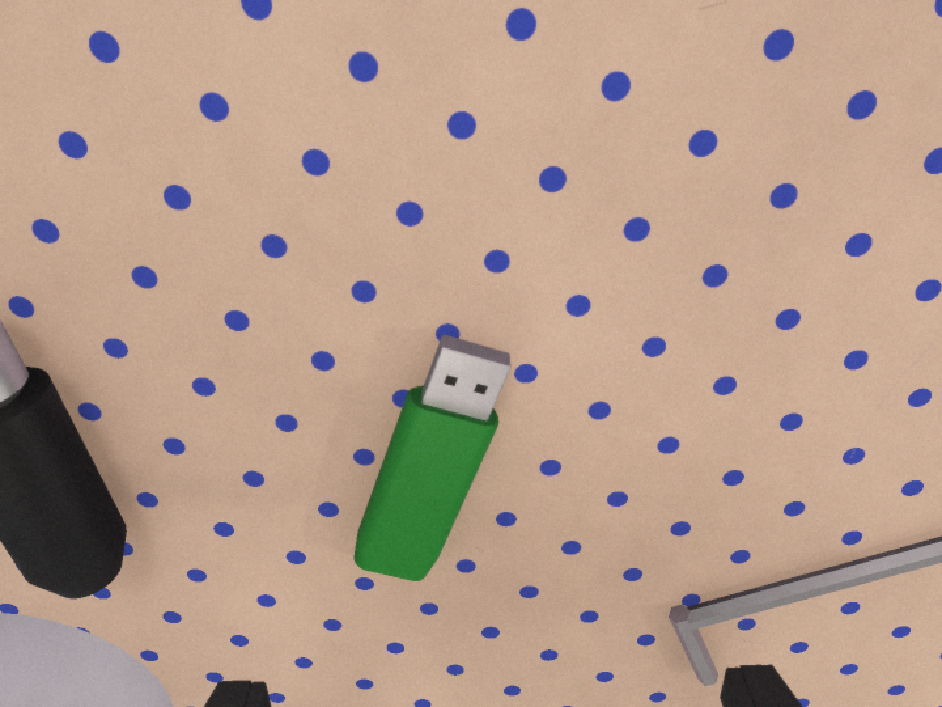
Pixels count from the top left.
Tell me the sideways offset of the plug at pixel (51, 489) relative to the end effector. (Unit: meters) Round it.
Maybe 0.07 meters to the left.
Tell me the sideways offset of the spot at pixel (898, 376) relative to the end effector. (Unit: meters) Round it.
Maybe 0.07 meters to the right.
Tell me the sideways offset of the hex key relative to the end effector. (Unit: meters) Round it.
Maybe 0.06 meters to the right.
Tell me the sideways offset of the plug at pixel (432, 460) relative to the end effector. (Unit: meters) Round it.
Maybe 0.01 meters to the left.
Tell me the sideways offset of the spot at pixel (832, 321) relative to the end effector. (Unit: meters) Round it.
Maybe 0.06 meters to the right.
